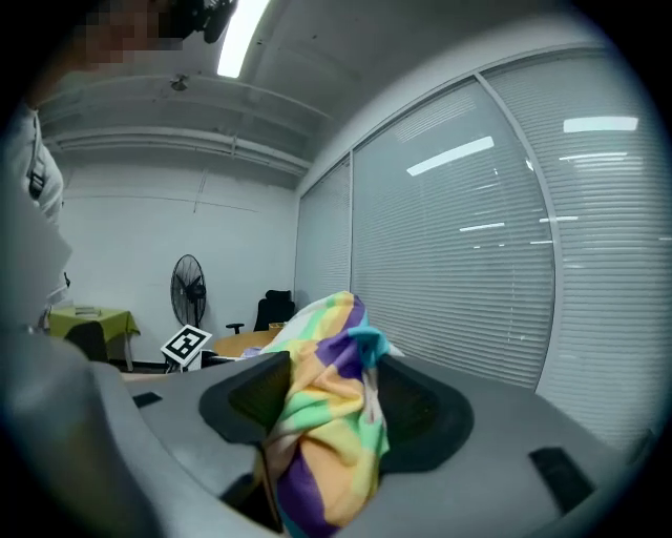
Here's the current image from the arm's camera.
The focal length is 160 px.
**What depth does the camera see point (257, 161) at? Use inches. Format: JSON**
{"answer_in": 61.8}

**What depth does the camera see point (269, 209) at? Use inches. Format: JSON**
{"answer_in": 76.4}

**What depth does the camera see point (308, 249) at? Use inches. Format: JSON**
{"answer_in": 68.5}

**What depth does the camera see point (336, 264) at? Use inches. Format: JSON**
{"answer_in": 50.6}

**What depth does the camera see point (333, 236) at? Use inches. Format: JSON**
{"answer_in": 53.1}

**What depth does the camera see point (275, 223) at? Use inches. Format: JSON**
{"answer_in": 78.1}

